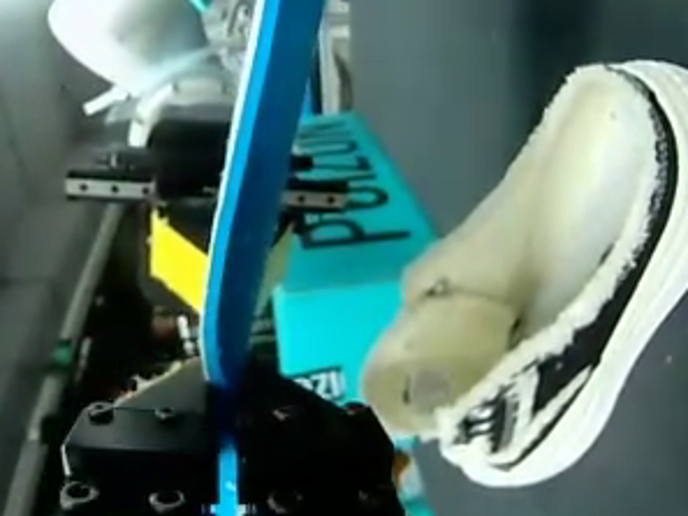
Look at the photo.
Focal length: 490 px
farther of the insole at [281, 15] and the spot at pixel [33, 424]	The spot at pixel [33, 424].
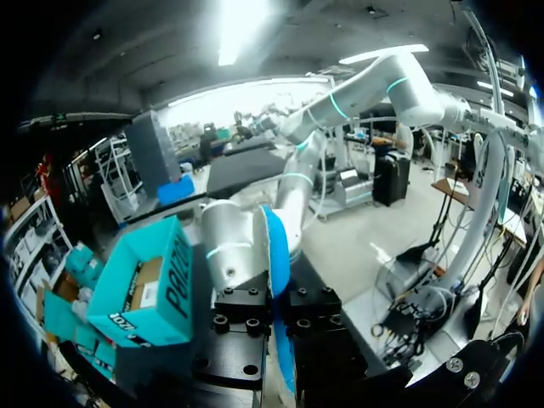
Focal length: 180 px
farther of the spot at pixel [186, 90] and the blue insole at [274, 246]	The spot at pixel [186, 90].
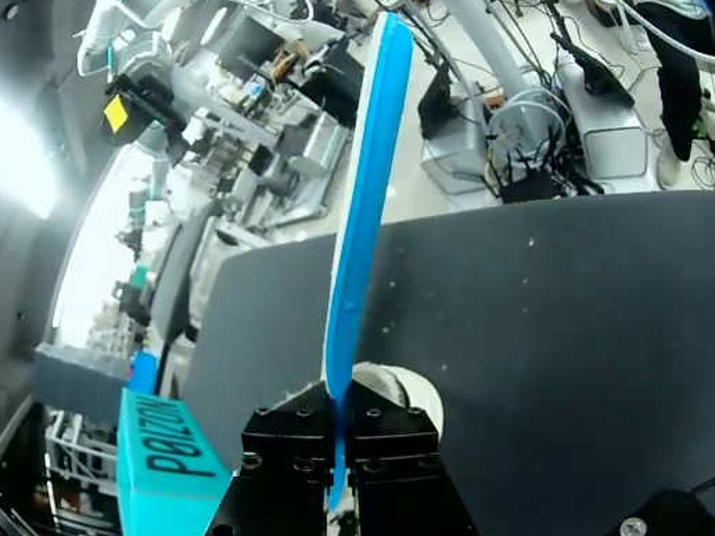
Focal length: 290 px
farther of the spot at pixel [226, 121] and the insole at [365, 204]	The spot at pixel [226, 121].
